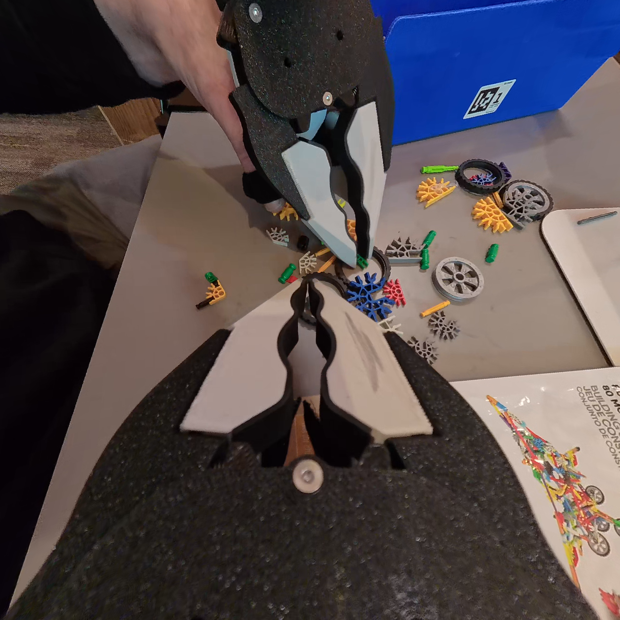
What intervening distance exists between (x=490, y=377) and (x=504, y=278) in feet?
0.289

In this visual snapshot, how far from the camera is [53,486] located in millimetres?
150

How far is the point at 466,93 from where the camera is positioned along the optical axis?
9.62 inches

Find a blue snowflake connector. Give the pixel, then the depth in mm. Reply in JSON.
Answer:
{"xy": [368, 297], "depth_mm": 196}

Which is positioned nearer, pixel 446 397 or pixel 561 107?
pixel 446 397

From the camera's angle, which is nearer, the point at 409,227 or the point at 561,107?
the point at 409,227

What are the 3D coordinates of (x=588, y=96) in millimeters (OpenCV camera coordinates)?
(349, -267, 326)

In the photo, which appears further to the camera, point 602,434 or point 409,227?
point 409,227

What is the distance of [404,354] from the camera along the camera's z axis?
0.086 m

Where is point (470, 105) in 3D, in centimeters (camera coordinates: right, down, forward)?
(16.0, -20.4, 25.8)

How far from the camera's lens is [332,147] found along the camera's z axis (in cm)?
17.2

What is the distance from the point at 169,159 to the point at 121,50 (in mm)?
103

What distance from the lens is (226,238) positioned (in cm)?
22.4

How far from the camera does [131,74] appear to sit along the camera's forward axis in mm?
173

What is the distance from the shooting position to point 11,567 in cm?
17.8

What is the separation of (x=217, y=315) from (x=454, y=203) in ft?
0.785

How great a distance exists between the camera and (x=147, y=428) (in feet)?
0.208
